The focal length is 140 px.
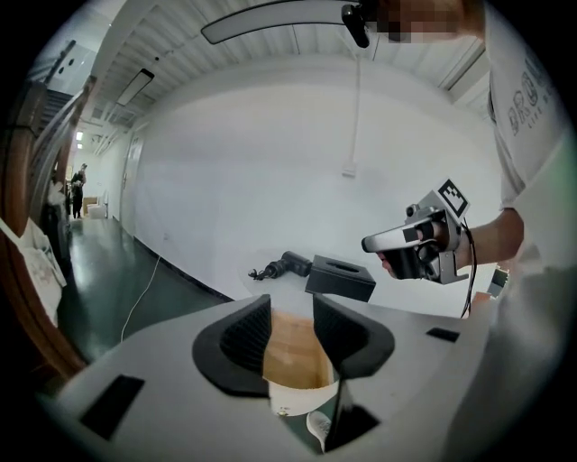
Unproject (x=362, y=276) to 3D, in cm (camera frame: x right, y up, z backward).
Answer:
(22.8, -14.6, -38.0)

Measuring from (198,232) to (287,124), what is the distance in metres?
1.215

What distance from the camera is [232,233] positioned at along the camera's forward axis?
3.524ft

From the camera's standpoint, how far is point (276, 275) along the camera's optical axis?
1.450 feet

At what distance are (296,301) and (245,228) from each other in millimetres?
799

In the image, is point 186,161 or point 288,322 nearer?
point 288,322

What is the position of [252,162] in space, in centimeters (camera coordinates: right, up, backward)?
(-28.2, 51.6, -97.0)

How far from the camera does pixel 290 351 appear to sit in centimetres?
39.4

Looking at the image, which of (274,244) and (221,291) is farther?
(221,291)

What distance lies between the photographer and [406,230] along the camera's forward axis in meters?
0.153

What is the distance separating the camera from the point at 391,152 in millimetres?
740

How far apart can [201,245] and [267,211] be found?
2.519 ft

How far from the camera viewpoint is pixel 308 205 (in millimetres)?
912

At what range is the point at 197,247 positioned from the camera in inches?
46.84

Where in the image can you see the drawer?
(293, 356)

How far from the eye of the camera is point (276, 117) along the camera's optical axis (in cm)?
88.9

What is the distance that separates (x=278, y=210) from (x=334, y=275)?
680 millimetres

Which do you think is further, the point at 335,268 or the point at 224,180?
the point at 224,180
